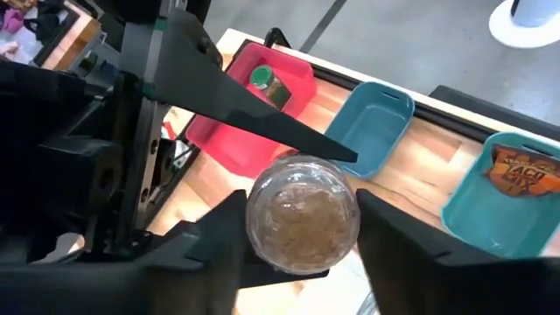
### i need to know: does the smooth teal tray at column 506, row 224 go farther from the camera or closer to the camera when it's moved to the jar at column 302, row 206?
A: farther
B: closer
B

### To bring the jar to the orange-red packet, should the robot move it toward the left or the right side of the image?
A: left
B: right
B

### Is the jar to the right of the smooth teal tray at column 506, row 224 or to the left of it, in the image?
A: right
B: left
B

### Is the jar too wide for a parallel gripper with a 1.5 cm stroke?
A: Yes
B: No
A

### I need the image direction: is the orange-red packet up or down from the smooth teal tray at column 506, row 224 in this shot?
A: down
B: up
B

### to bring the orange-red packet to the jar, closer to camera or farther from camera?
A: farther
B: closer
B

